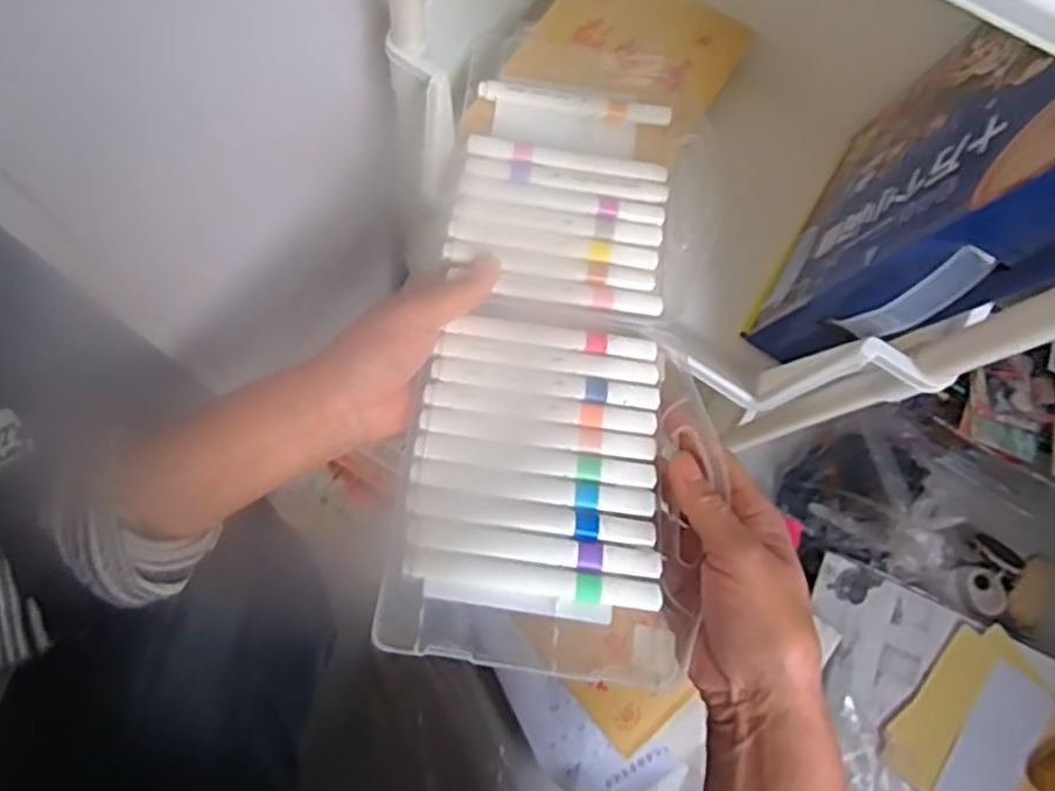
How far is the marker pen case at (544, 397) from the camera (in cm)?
42.7
